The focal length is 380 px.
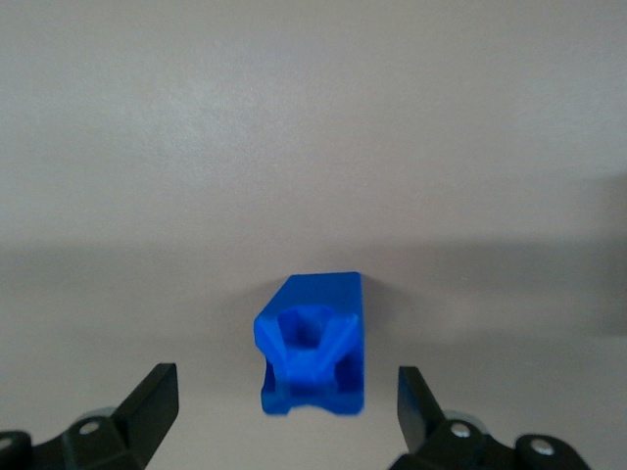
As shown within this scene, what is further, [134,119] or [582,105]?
[134,119]

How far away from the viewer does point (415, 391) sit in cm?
12.0

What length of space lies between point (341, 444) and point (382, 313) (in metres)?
0.096

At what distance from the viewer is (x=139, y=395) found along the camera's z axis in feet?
0.372

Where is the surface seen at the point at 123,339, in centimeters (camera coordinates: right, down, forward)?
(-13.4, 7.2, 25.9)

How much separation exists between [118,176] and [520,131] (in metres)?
0.250

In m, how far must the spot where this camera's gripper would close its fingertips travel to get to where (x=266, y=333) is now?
0.017

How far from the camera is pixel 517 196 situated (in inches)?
8.69

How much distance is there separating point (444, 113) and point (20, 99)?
0.271 m

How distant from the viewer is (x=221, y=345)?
252 millimetres

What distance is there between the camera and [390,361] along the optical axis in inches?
9.52

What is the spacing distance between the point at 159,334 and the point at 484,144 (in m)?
0.241

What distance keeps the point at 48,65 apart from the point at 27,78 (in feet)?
0.056

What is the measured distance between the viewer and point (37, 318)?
0.264m

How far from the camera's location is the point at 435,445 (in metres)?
0.092

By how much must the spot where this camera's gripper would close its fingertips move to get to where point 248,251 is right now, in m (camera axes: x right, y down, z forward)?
(-0.035, -0.043, 0.087)

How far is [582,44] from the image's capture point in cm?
20.7

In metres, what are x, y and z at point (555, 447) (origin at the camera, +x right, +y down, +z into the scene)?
(0.057, 0.051, 0.089)

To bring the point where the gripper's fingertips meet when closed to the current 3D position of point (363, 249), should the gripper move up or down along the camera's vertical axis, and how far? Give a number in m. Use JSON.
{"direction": "up", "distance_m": 0.045}

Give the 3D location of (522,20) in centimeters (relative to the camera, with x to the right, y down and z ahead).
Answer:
(11.4, -12.0, 20.8)

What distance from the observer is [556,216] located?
8.65 inches

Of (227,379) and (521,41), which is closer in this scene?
(521,41)

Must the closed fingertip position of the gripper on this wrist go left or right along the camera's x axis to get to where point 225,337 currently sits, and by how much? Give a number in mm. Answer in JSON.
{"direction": "left", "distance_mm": 52}

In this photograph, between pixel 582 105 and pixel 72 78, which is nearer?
pixel 582 105

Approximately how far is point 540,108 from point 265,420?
26.0 centimetres
